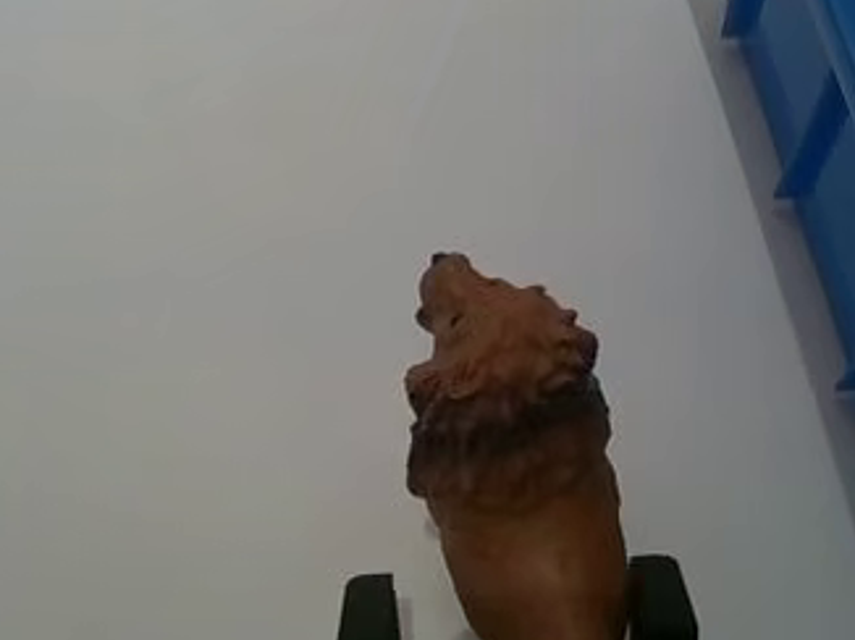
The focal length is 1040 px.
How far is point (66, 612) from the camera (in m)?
0.19
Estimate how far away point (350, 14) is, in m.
0.25
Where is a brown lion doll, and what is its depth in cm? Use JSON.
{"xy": [510, 465], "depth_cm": 15.4}
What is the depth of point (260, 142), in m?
0.23
